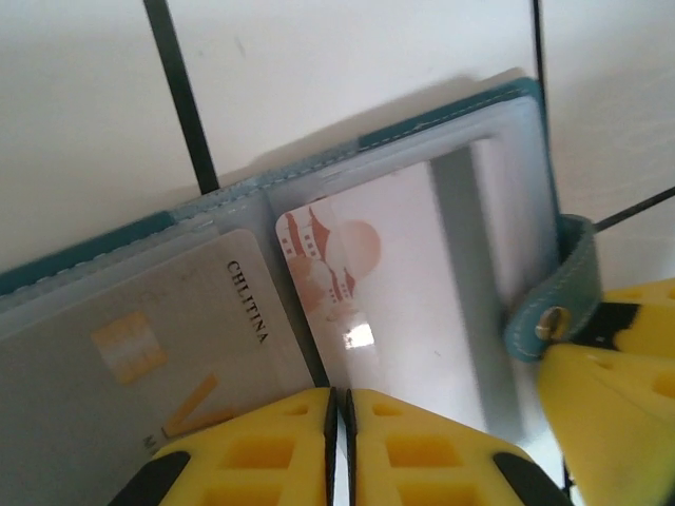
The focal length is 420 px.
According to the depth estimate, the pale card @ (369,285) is 92 millimeters from the camera.
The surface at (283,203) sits 86 millimeters from the camera.
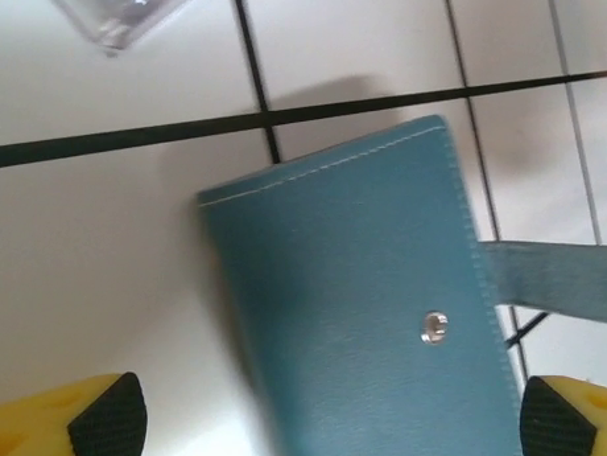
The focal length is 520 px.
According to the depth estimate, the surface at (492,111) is 211 millimeters from the camera.
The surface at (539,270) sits 144 millimeters from the camera.
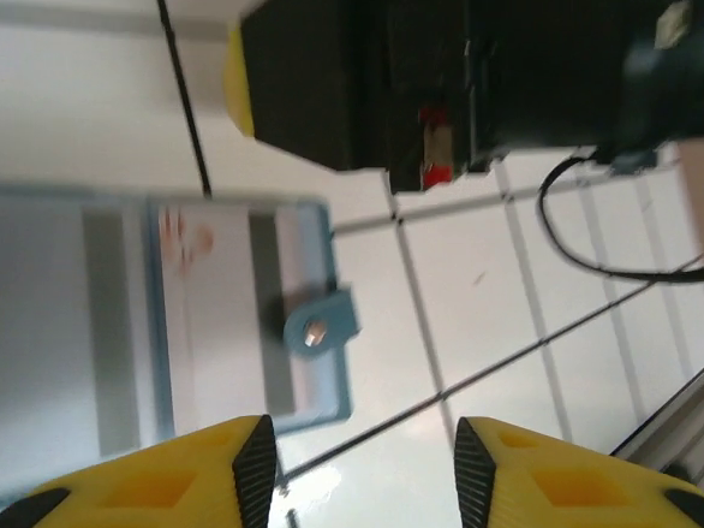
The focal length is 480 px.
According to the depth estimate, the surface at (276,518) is 201 millimeters from the camera.
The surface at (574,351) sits 337 millimeters from the camera.
